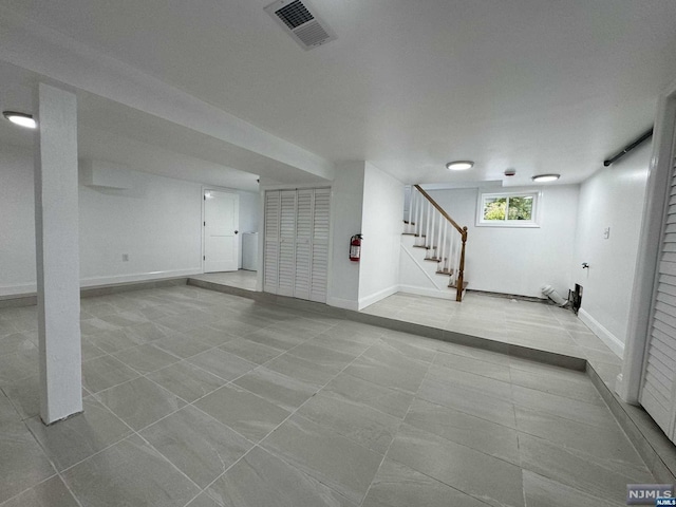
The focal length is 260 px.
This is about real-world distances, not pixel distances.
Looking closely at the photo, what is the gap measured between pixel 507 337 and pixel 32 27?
4.55 m

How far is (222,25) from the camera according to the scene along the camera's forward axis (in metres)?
1.36

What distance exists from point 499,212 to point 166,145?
19.1 ft

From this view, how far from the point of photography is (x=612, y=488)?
4.33 ft

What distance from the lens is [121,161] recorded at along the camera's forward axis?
14.4 ft

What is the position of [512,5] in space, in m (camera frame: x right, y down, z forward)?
(0.79, -1.12, 1.17)

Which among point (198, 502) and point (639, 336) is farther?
point (639, 336)

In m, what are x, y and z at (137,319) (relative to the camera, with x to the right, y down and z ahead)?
(-2.71, 0.89, 3.49)

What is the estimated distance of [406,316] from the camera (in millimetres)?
3680

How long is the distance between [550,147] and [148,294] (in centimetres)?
660

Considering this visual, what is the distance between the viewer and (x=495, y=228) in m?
5.31

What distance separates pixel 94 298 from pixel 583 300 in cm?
795

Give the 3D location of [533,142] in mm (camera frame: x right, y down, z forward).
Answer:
(2084, -1185, 2742)

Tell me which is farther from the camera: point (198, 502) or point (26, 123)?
point (26, 123)

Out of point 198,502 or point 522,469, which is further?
point 522,469

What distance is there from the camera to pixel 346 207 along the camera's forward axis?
394 centimetres

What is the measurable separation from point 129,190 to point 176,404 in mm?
4971

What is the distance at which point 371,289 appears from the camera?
4.27m

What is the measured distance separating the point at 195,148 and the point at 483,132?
2.90m

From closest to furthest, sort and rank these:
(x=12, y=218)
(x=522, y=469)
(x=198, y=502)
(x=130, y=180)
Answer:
(x=198, y=502) → (x=522, y=469) → (x=12, y=218) → (x=130, y=180)

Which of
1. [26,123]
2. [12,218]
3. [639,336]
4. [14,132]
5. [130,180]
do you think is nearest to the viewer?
[639,336]

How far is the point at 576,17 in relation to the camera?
1.21 metres

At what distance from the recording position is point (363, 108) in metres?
2.18
